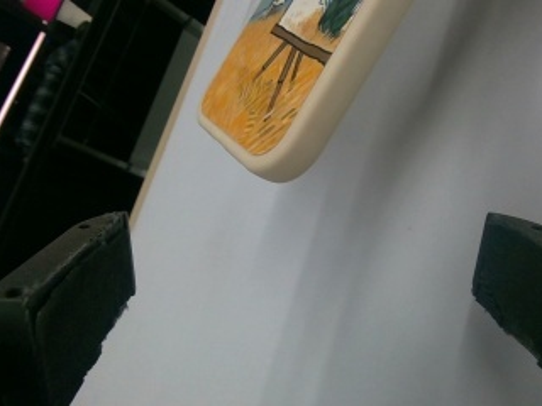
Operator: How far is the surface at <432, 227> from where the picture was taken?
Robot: around 5.9 inches
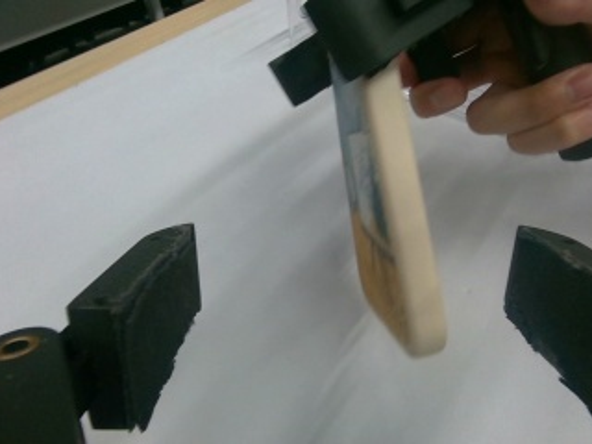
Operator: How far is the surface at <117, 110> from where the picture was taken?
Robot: around 13.6 inches
